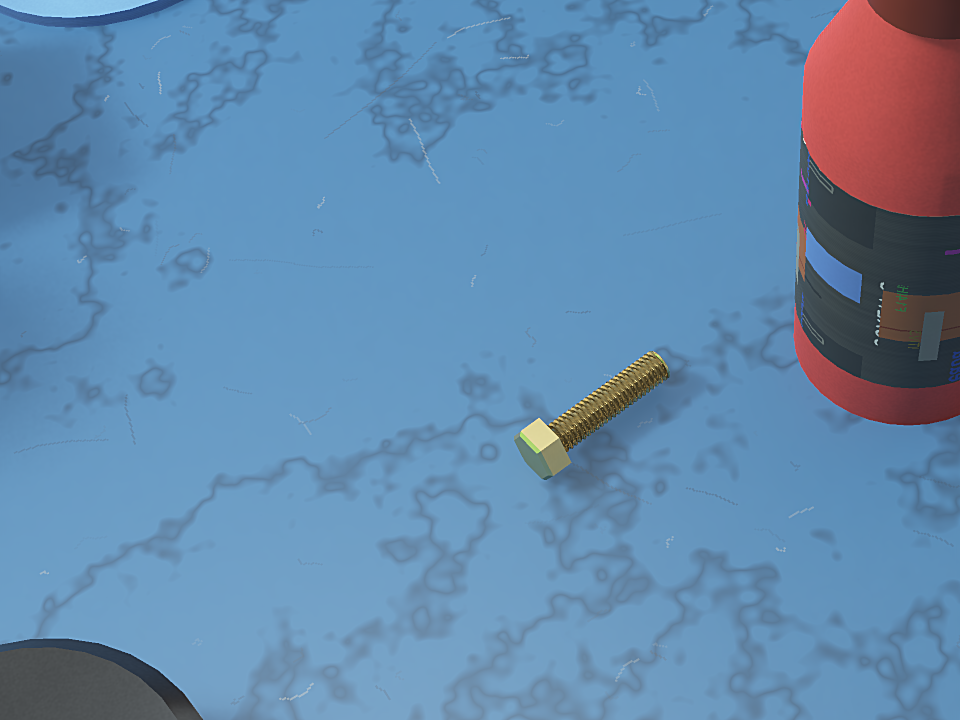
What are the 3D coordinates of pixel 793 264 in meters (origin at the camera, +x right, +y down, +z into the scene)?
(0.077, -0.023, 0.419)

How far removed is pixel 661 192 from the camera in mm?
438

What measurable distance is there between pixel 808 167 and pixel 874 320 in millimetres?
38

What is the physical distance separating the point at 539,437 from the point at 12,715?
0.127m

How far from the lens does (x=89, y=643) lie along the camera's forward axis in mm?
346

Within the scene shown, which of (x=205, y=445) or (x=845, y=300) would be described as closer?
(x=845, y=300)

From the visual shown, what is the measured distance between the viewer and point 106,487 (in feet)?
1.334

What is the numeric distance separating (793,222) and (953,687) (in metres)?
0.128

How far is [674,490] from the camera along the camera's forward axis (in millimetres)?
386

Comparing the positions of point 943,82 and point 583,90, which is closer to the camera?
point 943,82

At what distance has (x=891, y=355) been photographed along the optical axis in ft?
1.208

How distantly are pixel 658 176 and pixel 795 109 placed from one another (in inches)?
1.64

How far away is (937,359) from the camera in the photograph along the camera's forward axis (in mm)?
368

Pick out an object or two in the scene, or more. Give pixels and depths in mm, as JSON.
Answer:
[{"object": "bolt", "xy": [588, 416], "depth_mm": 391}]

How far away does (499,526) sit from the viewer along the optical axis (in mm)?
387

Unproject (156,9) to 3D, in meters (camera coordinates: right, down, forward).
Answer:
(-0.095, -0.103, 0.502)

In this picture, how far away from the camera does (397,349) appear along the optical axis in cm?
41.9

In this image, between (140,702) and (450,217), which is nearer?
(140,702)
